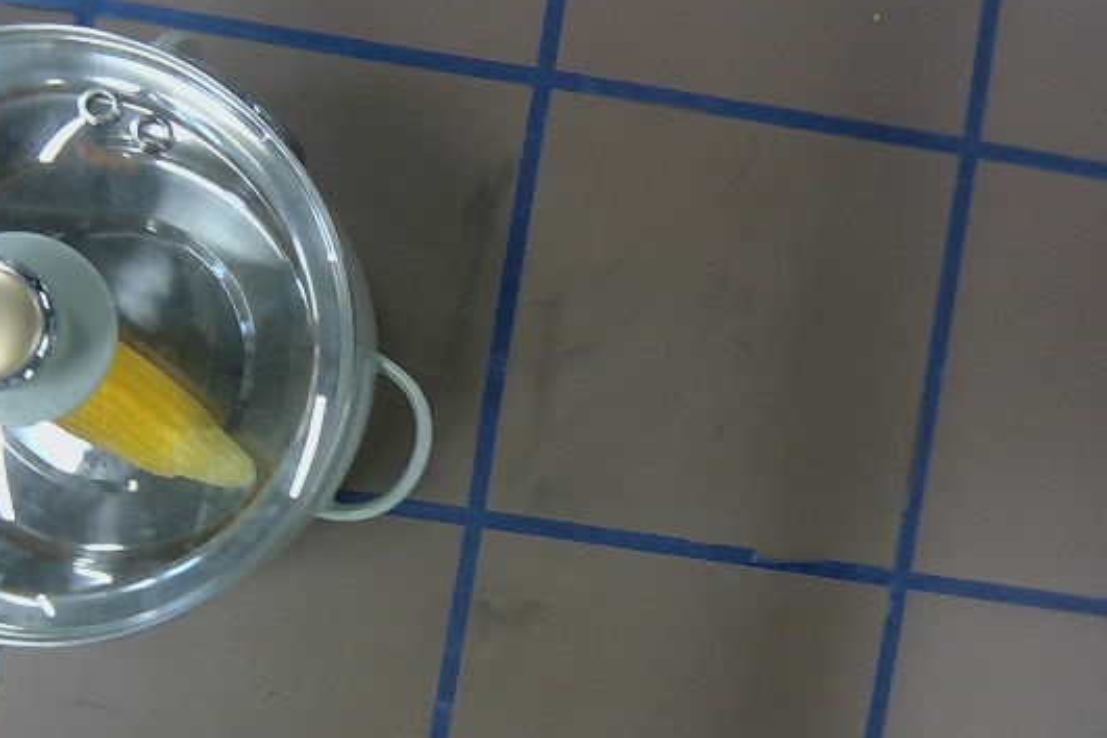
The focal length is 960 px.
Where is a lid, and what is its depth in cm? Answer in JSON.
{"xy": [67, 332], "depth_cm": 32.8}
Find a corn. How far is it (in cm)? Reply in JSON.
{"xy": [140, 415], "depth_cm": 41.6}
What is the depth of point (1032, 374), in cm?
52.7
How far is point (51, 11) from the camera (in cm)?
50.1
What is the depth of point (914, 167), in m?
0.521
